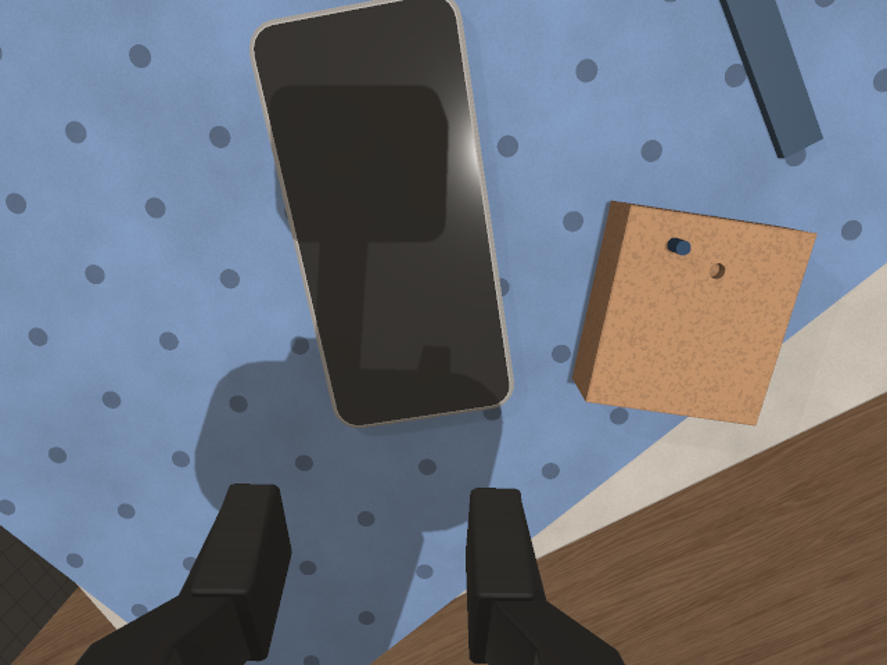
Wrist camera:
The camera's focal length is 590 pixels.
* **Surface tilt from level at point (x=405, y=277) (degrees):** 0
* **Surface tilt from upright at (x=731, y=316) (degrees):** 90
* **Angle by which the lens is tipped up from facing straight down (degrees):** 16
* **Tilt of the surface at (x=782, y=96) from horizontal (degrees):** 0
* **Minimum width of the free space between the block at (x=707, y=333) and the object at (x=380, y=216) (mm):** 23
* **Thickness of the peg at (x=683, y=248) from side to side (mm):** 5
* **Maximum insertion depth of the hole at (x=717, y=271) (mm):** 4
